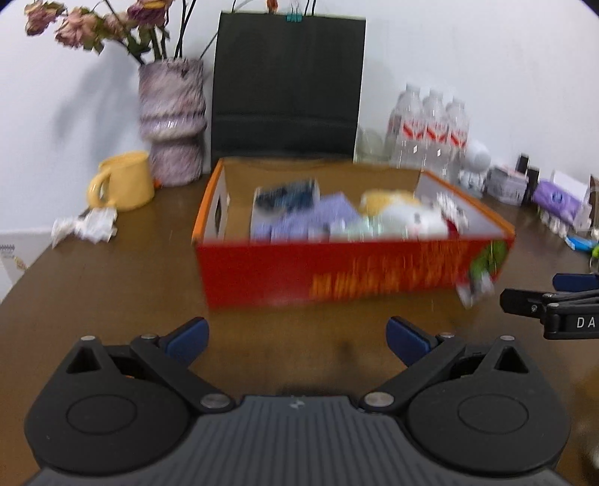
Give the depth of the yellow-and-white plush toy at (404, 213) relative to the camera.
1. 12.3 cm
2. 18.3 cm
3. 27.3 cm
3.

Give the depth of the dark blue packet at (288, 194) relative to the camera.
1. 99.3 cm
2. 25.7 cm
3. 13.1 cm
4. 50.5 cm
2.

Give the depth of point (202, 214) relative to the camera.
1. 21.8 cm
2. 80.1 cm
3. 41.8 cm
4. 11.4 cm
1.

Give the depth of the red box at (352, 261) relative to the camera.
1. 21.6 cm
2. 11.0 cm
1.

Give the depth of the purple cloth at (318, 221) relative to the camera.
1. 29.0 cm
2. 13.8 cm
1.

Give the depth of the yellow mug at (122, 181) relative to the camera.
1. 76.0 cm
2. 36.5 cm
2.

